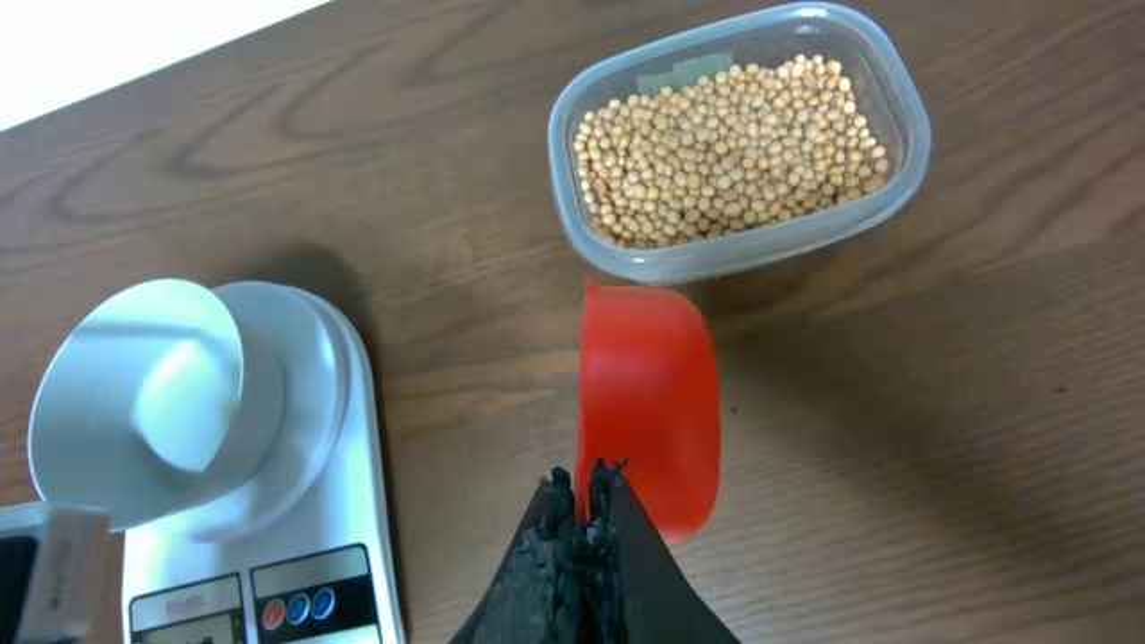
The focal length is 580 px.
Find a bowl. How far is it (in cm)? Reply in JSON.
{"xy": [805, 27], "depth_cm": 27.5}
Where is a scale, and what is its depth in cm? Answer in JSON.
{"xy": [260, 569], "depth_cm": 29.8}
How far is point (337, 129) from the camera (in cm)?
40.6
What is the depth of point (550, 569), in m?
0.071
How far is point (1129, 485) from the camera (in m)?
0.247
